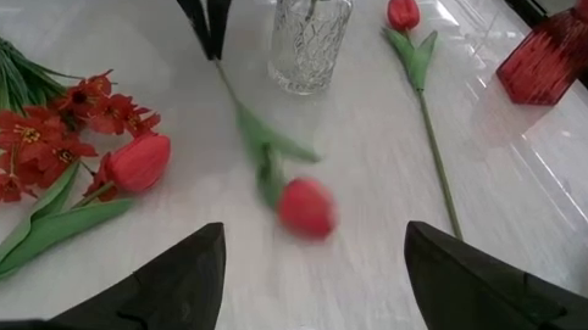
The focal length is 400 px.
Prompt: the depth at pixel (317, 138)? Use centimetres. Round it. Don't use digits.
Response: Thirty-five centimetres.

Prompt: Tell me the distance between pixel (300, 213) and pixel (76, 126). Use centimetres. Round it. Don't use digits.
Response: Eighteen centimetres.

Prompt: For pixel (283, 82) and pixel (500, 15), which is farther from the camera?
Response: Pixel (500, 15).

Prompt: Which is nearer in depth, pixel (9, 272) or pixel (76, 126)?
Response: Pixel (9, 272).

